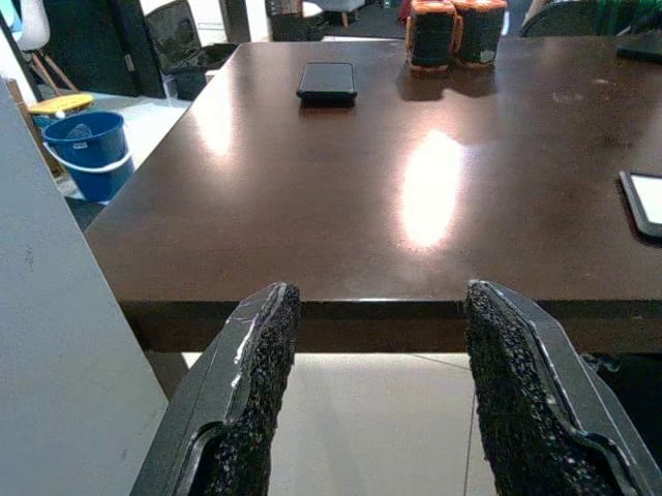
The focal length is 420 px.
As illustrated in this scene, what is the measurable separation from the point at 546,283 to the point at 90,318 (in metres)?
0.25

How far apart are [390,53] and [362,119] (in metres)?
0.28

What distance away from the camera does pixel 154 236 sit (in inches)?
11.81

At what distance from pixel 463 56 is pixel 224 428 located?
65.2cm

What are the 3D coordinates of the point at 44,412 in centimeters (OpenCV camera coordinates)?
(-12.2, 7.0, 18.2)

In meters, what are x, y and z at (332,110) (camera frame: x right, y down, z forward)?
(0.005, -0.163, 0.485)

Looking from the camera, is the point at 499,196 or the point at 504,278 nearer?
the point at 504,278

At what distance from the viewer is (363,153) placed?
39.2 centimetres

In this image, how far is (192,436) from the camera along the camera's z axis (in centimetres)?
6.5

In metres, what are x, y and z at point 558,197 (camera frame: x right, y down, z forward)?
(0.178, -0.041, 0.319)

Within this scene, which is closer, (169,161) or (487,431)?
(487,431)

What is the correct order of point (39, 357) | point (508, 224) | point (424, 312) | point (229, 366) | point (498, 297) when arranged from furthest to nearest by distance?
point (508, 224)
point (424, 312)
point (39, 357)
point (498, 297)
point (229, 366)

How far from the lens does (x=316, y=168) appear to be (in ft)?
1.22

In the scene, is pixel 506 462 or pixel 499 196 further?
pixel 499 196

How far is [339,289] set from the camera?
0.818 ft

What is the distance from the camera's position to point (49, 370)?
181 mm

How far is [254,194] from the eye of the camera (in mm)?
339

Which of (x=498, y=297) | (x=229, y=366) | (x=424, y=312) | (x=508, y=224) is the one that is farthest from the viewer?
(x=508, y=224)

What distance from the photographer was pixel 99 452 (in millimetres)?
215

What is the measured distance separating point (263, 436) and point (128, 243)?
0.26 m

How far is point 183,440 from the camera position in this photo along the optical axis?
6.4 cm

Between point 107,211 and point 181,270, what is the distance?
0.11m

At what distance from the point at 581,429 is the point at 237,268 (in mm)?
227
